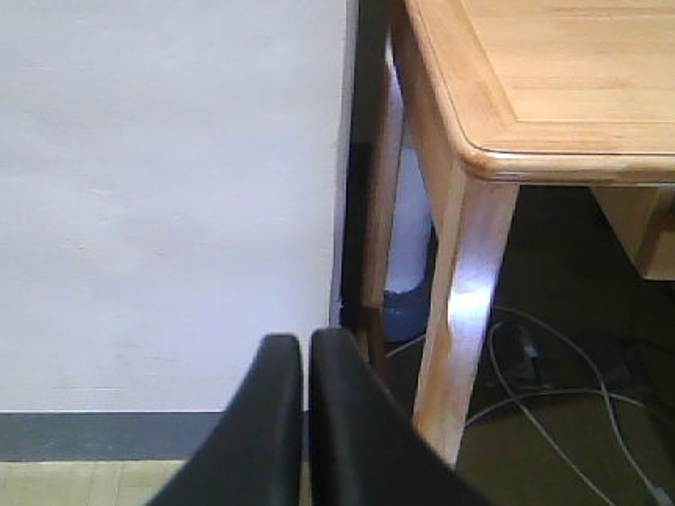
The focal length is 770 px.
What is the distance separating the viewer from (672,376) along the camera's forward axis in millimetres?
1418

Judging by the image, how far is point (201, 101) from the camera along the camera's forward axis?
81.8cm

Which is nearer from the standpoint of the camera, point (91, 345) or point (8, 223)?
point (8, 223)

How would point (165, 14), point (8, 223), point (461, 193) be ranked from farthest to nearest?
1. point (8, 223)
2. point (165, 14)
3. point (461, 193)

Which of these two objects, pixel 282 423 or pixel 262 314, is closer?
pixel 282 423

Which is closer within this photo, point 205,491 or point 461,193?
point 205,491

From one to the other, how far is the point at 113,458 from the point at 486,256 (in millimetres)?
820

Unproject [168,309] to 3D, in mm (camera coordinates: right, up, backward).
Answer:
(-218, -73, -1006)

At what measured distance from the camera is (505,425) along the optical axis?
1.32 metres

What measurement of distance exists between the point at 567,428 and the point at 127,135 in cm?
87.8

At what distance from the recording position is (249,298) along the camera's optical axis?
100.7 cm

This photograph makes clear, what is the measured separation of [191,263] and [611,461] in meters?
0.75

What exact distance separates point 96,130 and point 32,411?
0.50m

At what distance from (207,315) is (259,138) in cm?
32.0

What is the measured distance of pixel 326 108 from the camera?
786 millimetres

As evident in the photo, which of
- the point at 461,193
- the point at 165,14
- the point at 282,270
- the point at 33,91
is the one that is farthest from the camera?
the point at 282,270

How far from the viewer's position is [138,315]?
1.01m

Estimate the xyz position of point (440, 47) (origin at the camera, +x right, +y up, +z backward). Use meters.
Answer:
(0.083, 0.165, -0.620)

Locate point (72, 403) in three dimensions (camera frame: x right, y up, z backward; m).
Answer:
(-0.376, -0.213, -1.116)

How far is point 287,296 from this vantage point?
1.01m

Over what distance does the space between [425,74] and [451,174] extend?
0.326ft

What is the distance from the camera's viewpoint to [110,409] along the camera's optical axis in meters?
1.13

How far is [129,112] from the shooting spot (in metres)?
0.82
